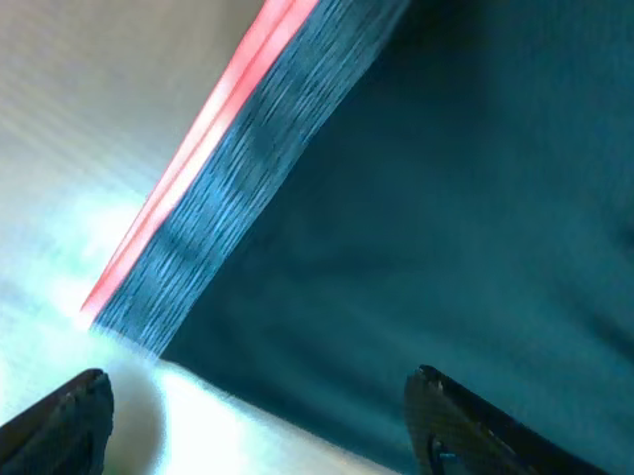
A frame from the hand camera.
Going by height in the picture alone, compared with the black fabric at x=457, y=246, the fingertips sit lower.
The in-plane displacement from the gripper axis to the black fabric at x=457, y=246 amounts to 10.7cm right and 3.3cm down.
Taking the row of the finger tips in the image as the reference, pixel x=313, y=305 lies above it.
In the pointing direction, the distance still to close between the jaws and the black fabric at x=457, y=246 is 13.5cm.
